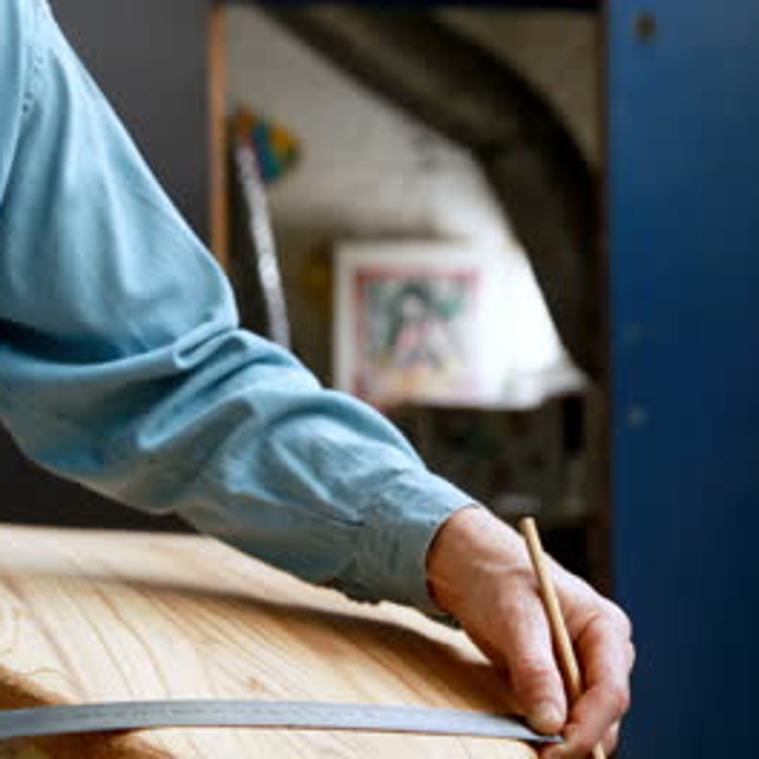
Could a parallel gripper set to 10 cm close around the colorful artwork seen at x=409, y=323? Answer in JSON. Answer: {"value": false}
Say which is nearer to the lens: the shirt cuff seen at x=406, y=539 or the colorful artwork seen at x=409, y=323. Answer in JSON. Answer: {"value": "shirt cuff"}
